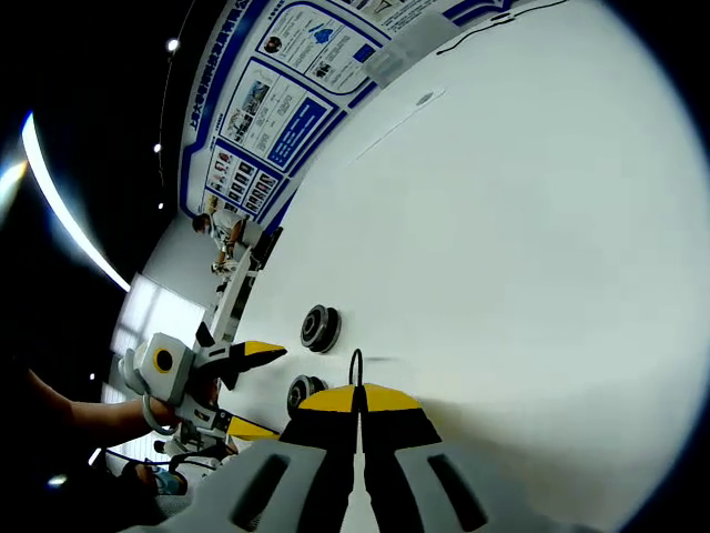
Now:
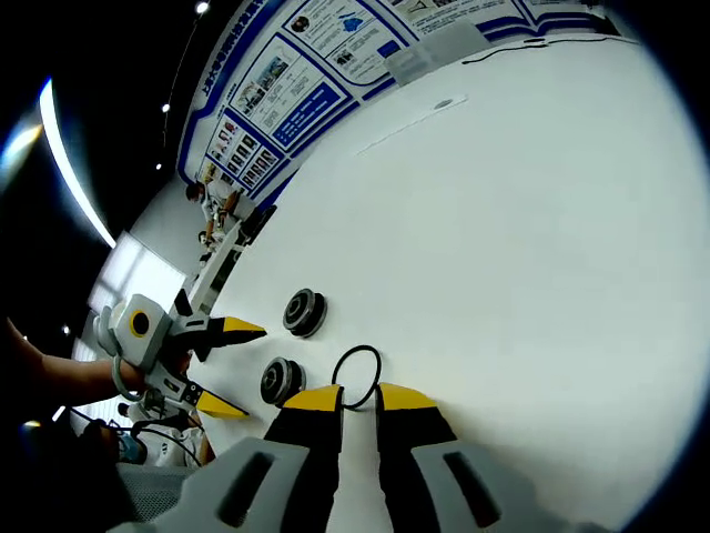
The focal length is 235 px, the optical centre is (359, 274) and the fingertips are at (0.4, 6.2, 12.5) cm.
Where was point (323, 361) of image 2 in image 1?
[342, 373]
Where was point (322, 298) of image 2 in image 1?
[335, 312]
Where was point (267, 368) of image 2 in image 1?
[291, 386]
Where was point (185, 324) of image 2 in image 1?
[208, 355]
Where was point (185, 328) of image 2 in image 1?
[208, 358]
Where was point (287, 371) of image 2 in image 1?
[310, 387]
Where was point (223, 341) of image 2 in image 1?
[247, 365]
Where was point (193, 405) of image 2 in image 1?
[225, 431]
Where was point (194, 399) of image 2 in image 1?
[225, 425]
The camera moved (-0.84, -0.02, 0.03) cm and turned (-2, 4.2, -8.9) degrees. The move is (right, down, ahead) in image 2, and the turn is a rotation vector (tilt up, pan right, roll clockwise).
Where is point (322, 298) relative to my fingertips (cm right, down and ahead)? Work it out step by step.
Match in image 1: (335, 312)
Lens distortion: small
With the camera's turn undone = (335, 312) rotated by (2, -4.2, 8.9) degrees = (313, 299)
Parallax in x = 313 - 322 = -9 px, too small to triangulate
Estimated depth ≈ 20.4 cm
Right of the camera = (x - centre x) · depth / focal length = (322 - 359) · 20.4 / 235 = -3.2 cm
Down from the camera = (y - centre y) · depth / focal length = (298 - 274) · 20.4 / 235 = 2.1 cm
From the fingertips = (right, down, depth) - fingertips = (-3.2, 2.1, 20.4) - (0.4, 6.2, 12.5) = (-3.6, -4.1, 7.9) cm
Would closing now pinch that exact spot? no
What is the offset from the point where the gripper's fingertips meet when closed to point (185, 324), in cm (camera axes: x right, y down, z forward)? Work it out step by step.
Match in image 1: (208, 355)
Lens distortion: too large to triangulate
Estimated depth ≈ 20.9 cm
Right of the camera ≈ -19.7 cm
Down from the camera ≈ 5.7 cm
From the fingertips = (right, down, depth) - fingertips = (-19.7, 5.7, 20.9) - (0.4, 6.2, 12.5) = (-20.1, -0.5, 8.4) cm
Would closing now pinch that exact spot? no
